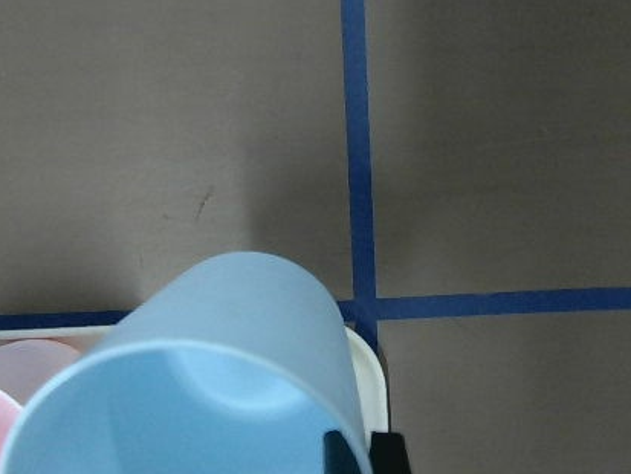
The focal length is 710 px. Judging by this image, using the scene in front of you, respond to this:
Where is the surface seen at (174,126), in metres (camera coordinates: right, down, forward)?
(-0.067, -0.053, 0.335)

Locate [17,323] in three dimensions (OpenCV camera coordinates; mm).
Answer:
(-147, 43, 352)

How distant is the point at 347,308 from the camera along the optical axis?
13.59 inches

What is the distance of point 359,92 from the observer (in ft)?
1.08

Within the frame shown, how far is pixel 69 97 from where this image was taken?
335 mm

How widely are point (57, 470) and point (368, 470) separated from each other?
0.241ft

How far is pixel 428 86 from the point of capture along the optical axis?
32.8 cm

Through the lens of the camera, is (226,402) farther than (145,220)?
No

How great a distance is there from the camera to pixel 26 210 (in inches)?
13.52

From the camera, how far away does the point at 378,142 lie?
0.33 m

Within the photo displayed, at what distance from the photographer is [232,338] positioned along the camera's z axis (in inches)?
5.68

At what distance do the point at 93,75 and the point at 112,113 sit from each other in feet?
0.06

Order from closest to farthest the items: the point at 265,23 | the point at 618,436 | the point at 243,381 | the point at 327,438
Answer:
1. the point at 327,438
2. the point at 243,381
3. the point at 265,23
4. the point at 618,436

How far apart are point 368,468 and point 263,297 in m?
0.05

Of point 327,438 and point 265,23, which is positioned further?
point 265,23

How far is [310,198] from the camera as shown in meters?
0.34

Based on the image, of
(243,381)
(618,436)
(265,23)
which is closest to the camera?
(243,381)

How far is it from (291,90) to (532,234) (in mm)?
133

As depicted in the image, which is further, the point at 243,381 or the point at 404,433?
the point at 404,433

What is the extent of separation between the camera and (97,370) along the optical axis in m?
0.17

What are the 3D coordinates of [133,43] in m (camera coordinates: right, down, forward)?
(-0.085, -0.090, 0.330)

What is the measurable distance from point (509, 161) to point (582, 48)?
61 mm

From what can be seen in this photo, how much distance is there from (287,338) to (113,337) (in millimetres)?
38
